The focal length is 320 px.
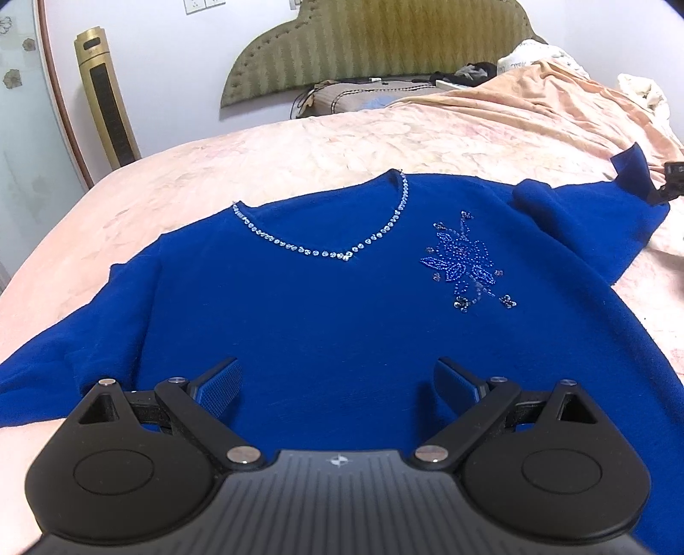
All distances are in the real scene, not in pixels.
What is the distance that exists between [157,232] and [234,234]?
125 millimetres

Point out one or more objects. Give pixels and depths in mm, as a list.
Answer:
- green padded headboard (376, 38): 1140 mm
- beaded flower decoration (463, 266): 227 mm
- golden tower-shaped appliance (107, 98): 808 mm
- pink bedspread (299, 149): 468 mm

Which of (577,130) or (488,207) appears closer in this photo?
(488,207)

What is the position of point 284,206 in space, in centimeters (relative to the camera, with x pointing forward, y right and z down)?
(31.9, -5.4, -7.8)

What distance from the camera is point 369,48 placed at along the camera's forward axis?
116.8 cm

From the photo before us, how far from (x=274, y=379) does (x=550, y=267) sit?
21.0 centimetres

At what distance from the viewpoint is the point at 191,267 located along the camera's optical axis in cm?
26.1

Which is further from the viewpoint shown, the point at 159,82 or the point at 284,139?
the point at 159,82

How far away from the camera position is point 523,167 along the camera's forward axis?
13.95 inches

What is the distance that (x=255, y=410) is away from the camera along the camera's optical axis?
16.3cm

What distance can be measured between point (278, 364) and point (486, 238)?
0.193 metres

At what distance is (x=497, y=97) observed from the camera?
0.552 meters

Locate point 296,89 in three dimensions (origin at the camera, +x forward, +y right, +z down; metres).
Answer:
(1.244, -0.185, -0.869)

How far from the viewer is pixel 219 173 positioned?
439 millimetres

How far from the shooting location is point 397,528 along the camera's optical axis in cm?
4.1

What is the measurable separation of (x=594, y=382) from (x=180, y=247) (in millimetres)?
354

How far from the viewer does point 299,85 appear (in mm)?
1217

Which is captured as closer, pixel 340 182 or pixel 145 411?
pixel 145 411
